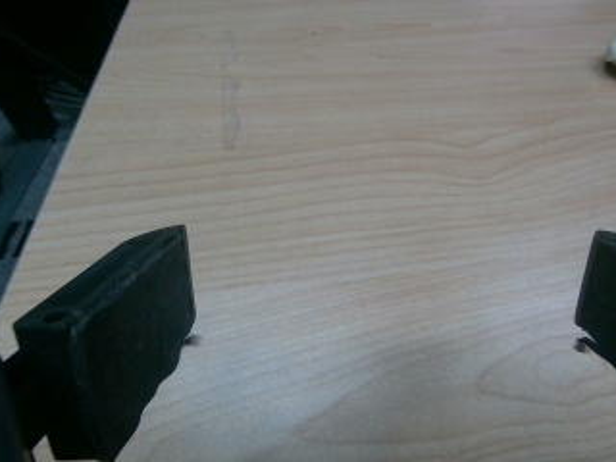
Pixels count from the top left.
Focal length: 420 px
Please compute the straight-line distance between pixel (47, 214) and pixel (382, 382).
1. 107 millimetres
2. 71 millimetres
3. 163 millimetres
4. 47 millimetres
3
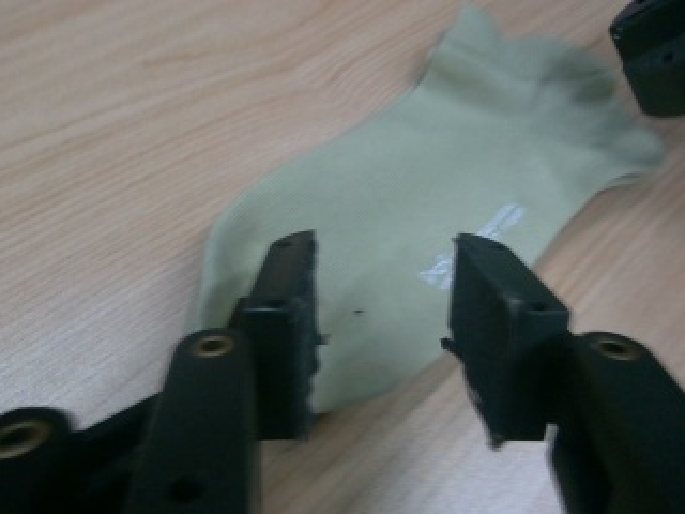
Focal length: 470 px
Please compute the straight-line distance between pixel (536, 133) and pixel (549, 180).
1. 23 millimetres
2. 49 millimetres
1
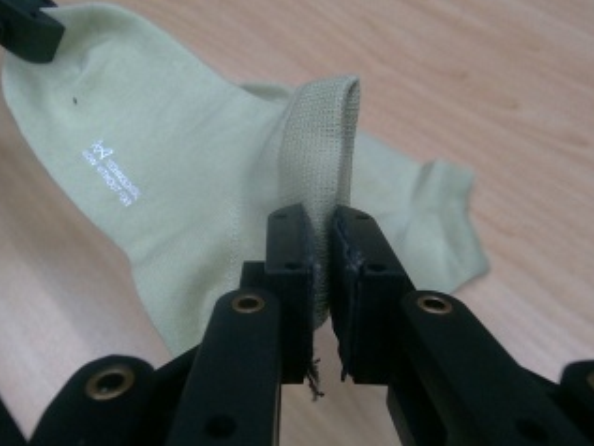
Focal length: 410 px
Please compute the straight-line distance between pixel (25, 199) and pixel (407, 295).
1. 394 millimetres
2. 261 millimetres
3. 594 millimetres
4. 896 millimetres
2
